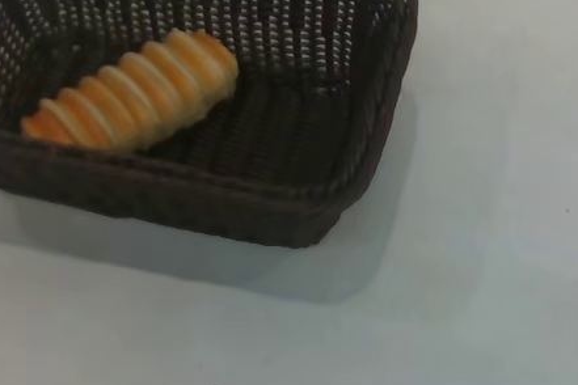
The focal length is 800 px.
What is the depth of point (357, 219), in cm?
52.6
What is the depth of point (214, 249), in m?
0.514
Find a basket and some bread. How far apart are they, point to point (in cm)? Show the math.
Basket: pixel (380, 92), depth ≈ 45.9 cm
Bread: pixel (133, 89), depth ≈ 49.4 cm
Offset in the image plane ≈ 15.2 cm
Depth offset = 49.4 − 45.9 = 3.5 cm
Distance = √(offset in the image plane² + depth offset²) = √(15.2² + 3.5²) = 15.6 cm
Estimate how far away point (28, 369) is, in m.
0.471
